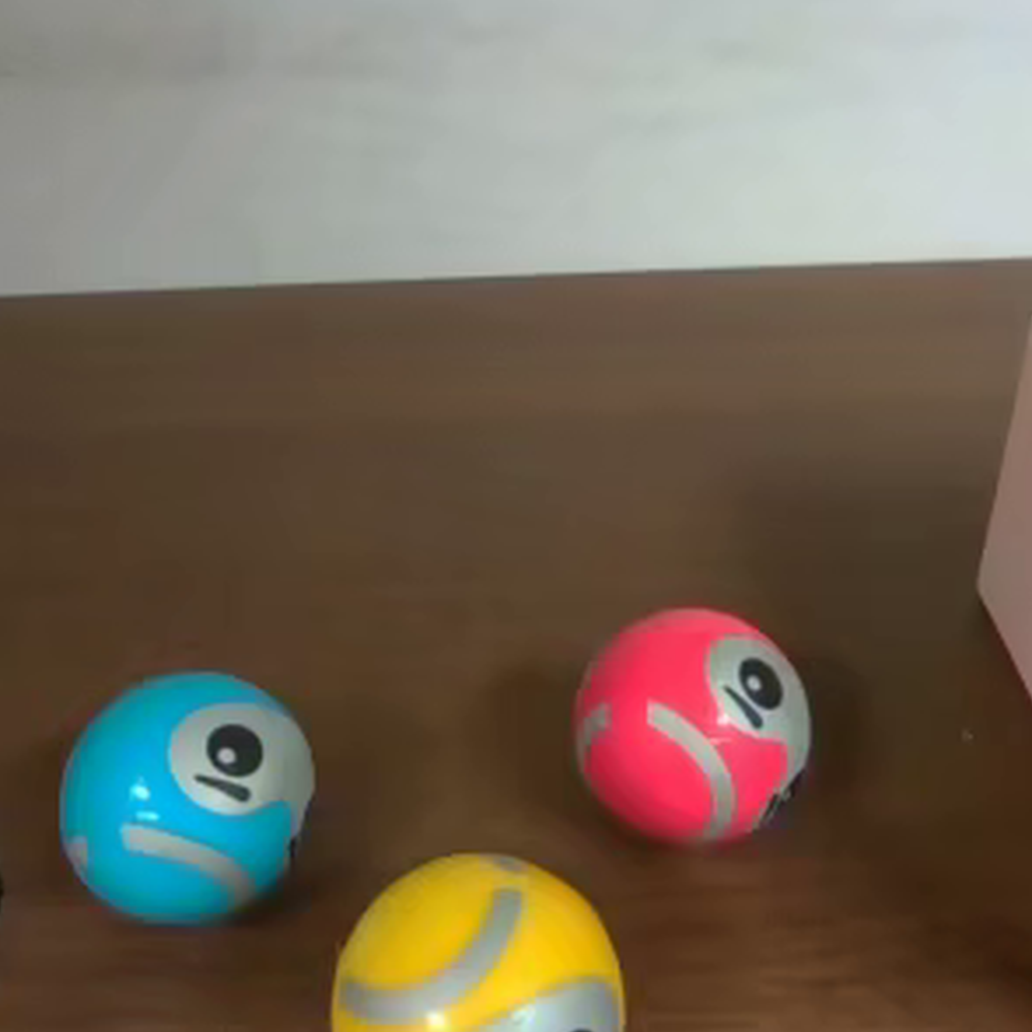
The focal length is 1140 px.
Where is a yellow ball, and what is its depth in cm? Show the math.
Location: (477, 970)
Edge pixels: (344, 953), (613, 953)
Span in the image = 613 - 344 = 269 px
Actual span ≈ 5.3 cm
Depth = focal length * actual span / span in the image = 1140 * 5.3 / 269 = 22.5 cm
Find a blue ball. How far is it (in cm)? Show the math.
Location: (190, 778)
Edge pixels: (143, 920), (224, 677)
Span in the image = sqrt((224 - 143)^2 + (920 - 677)^2) = 256 px
Actual span ≈ 5.6 cm
Depth = focal length * actual span / span in the image = 1140 * 5.6 / 256 = 24.9 cm
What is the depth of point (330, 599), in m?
0.393
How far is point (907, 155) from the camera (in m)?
0.593
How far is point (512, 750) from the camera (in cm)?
33.0
